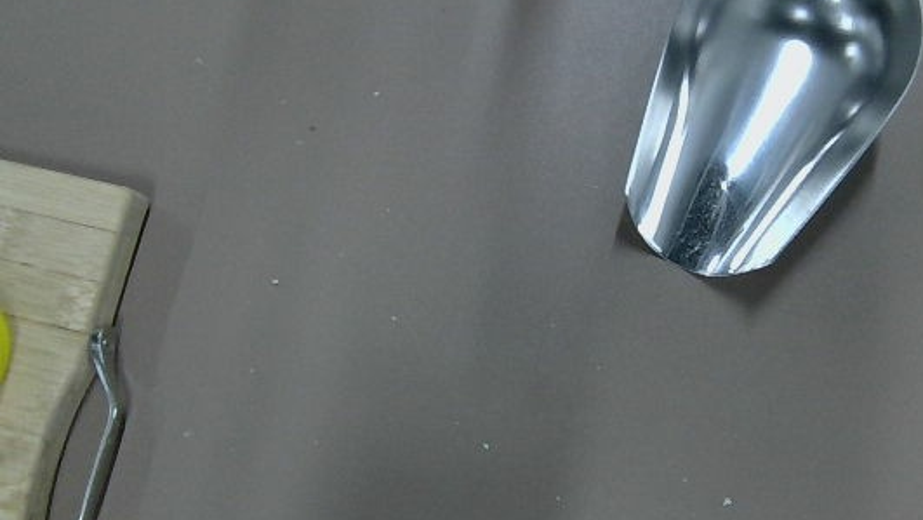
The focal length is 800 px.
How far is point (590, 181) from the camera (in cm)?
35.7
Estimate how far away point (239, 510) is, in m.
0.341
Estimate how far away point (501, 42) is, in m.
0.368
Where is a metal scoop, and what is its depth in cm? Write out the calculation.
Position in the image: (790, 58)
Opposite edges: (682, 5), (876, 134)
Apparent size = sqrt((876 - 682)^2 + (134 - 5)^2) = 233 px
Real size: about 9.4 cm
Distance = focal length * real size / apparent size = 800 * 9.4 / 233 = 32.3 cm
